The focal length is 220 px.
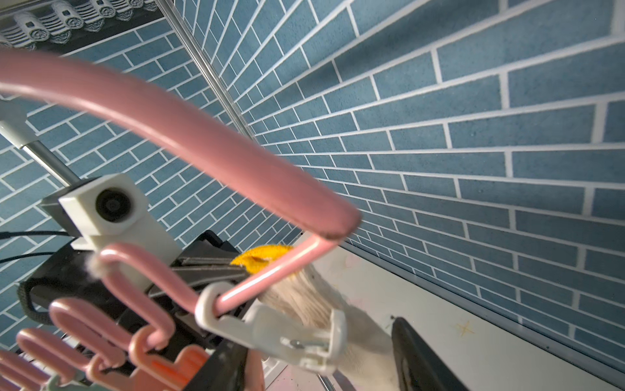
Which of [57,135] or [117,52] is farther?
[117,52]

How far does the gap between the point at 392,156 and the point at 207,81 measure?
2.249ft

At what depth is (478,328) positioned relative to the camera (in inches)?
16.45

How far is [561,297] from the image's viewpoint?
1.021ft

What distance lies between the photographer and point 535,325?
381mm

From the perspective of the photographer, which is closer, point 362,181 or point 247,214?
point 362,181

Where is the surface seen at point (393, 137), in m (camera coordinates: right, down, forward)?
(0.127, -0.097, 0.354)

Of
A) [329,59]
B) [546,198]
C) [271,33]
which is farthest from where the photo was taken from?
[271,33]

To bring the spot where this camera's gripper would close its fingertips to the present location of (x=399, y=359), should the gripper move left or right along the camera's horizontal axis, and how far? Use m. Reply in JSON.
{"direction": "right", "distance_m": 0.030}

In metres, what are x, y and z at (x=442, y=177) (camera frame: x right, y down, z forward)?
(0.193, -0.036, 0.333)

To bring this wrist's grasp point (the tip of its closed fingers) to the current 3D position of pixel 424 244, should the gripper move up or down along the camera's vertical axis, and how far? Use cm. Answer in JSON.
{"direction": "down", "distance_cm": 3.3}

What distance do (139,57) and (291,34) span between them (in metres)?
0.558

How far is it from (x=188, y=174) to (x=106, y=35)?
0.391 metres

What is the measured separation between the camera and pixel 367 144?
406mm

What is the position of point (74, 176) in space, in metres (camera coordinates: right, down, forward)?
(-0.659, -0.066, 0.597)

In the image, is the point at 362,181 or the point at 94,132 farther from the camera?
the point at 94,132

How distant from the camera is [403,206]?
441 millimetres

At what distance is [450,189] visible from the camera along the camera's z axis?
1.104 ft

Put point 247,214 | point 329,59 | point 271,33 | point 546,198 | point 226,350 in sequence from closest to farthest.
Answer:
point 226,350 < point 546,198 < point 329,59 < point 271,33 < point 247,214

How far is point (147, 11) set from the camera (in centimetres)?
63.4

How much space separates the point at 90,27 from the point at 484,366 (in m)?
1.139

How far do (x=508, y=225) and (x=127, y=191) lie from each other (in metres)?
0.422

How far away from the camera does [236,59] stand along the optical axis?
570 millimetres

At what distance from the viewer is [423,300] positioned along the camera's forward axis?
505 millimetres

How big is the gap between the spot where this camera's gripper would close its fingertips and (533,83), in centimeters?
27.4

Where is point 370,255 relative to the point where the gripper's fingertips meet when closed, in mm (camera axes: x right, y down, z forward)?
(174, 105, 598)

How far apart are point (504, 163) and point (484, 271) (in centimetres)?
22.0
